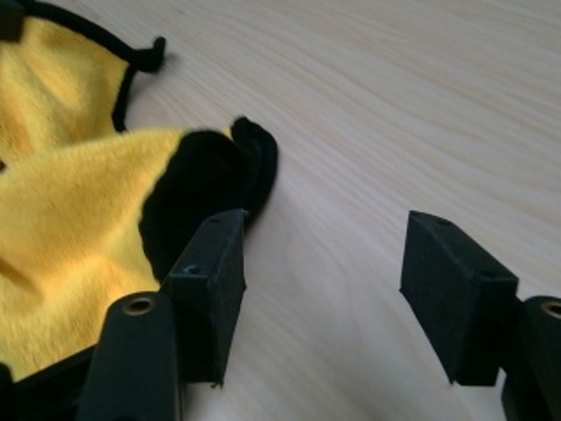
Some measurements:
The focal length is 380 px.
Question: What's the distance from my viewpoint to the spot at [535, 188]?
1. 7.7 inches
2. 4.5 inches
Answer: 1

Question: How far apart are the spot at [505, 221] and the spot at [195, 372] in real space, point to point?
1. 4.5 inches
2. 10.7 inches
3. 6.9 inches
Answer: 3

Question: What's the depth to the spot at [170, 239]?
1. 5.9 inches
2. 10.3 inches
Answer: 1

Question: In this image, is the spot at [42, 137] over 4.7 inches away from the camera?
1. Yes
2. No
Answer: 1

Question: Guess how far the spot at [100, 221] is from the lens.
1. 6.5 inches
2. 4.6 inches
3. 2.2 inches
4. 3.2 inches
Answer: 1

